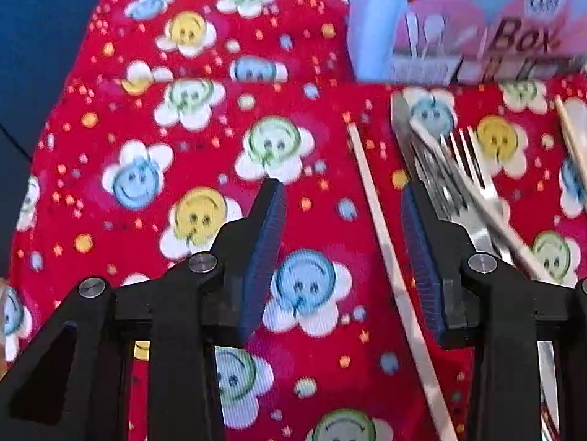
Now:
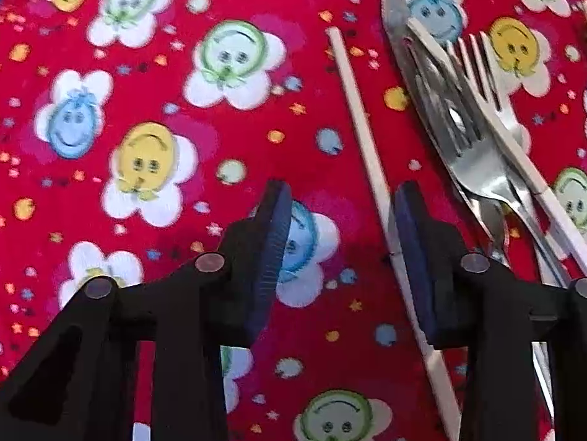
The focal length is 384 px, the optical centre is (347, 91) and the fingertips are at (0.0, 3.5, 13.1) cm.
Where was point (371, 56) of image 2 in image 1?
[381, 147]
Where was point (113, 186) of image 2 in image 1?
[170, 233]
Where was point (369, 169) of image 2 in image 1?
[378, 232]
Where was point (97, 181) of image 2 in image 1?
[155, 228]
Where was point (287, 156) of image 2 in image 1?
[314, 219]
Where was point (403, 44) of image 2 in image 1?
[406, 138]
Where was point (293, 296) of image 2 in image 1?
[312, 327]
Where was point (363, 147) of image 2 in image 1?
[373, 214]
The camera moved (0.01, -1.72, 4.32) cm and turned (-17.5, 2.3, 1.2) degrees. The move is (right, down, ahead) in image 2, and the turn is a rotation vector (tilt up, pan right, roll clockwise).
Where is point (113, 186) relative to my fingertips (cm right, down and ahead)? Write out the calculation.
In image 1: (170, 233)
Lens distortion: too large to triangulate
Estimated depth ≈ 12.1 cm
Right of the camera ≈ -8.7 cm
Down from the camera ≈ 3.5 cm
From the fingertips = (right, down, depth) - fingertips = (-8.7, 3.5, 12.1) - (0.0, 3.5, 13.1) = (-8.7, 0.0, -1.0) cm
Between the fingers? no
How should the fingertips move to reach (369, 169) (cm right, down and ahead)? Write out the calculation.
In image 1: (378, 232)
Lens distortion: too large to triangulate
Estimated depth ≈ 13.3 cm
Right of the camera = (x - centre x) · depth / focal length = (369 - 347) · 13.3 / 384 = 0.8 cm
Down from the camera = (y - centre y) · depth / focal length = (169 - 91) · 13.3 / 384 = 2.7 cm
From the fingertips = (right, down, depth) - fingertips = (0.8, 2.7, 13.3) - (0.0, 3.5, 13.1) = (0.8, -0.8, 0.2) cm
Between the fingers? yes
